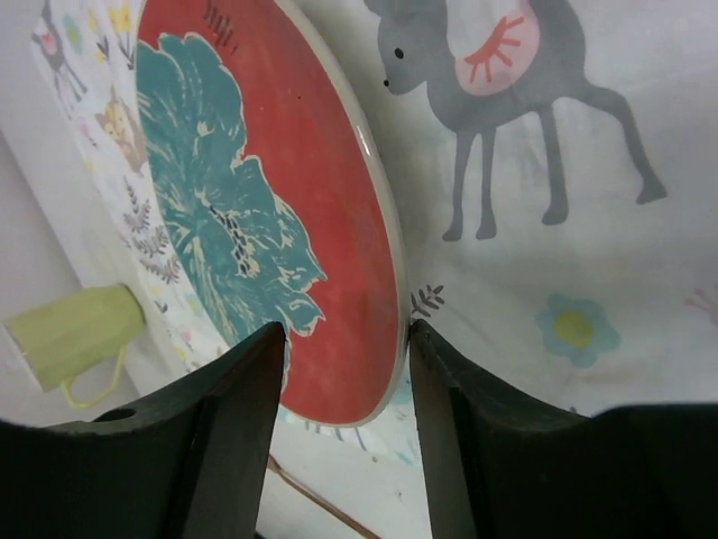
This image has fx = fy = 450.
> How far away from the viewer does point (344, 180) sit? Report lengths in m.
0.156 m
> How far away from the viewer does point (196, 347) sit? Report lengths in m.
0.411 m
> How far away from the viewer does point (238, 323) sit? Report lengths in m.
0.277 m
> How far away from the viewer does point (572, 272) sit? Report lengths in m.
0.141 m
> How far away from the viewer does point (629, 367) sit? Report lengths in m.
0.141 m
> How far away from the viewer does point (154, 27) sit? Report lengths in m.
0.202 m
